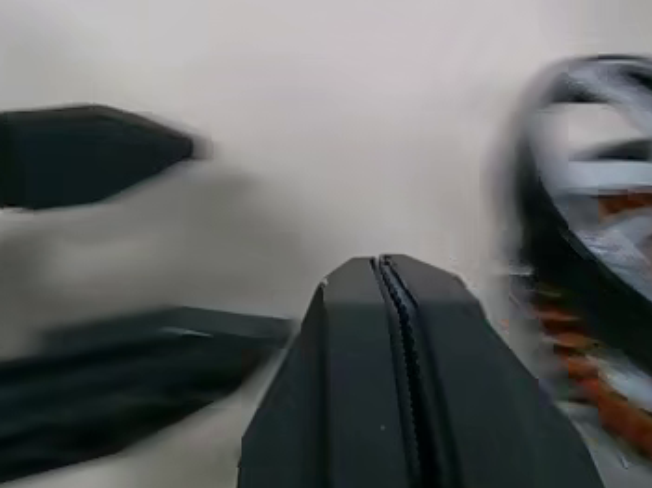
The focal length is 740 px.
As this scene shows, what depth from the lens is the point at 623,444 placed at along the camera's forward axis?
0.140 meters

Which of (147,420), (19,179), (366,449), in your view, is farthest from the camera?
(19,179)

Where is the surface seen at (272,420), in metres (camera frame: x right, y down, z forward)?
(-0.005, 0.016, 0.069)

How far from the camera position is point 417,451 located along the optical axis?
0.065 meters

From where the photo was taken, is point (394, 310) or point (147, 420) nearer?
point (394, 310)

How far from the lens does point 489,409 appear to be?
0.067 metres

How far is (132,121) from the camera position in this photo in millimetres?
190

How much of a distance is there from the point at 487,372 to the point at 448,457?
11 mm

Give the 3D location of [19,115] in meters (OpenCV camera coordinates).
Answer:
(-0.077, -0.032, 0.178)

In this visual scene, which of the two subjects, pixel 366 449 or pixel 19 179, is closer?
pixel 366 449

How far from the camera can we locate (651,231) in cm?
13.7

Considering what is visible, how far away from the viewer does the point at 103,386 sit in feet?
0.394

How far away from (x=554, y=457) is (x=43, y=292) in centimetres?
16.2

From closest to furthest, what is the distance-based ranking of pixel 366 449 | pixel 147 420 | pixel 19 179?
1. pixel 366 449
2. pixel 147 420
3. pixel 19 179

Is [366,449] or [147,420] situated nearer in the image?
[366,449]

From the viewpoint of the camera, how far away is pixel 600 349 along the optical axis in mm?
143

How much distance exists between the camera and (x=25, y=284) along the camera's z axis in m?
0.196

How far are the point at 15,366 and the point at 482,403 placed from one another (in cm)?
8.3

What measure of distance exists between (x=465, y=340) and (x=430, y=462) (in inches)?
0.57

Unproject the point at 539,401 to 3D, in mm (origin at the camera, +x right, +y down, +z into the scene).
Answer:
(20, 15, 70)

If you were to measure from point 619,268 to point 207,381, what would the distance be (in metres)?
0.075

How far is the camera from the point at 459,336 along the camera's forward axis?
74mm
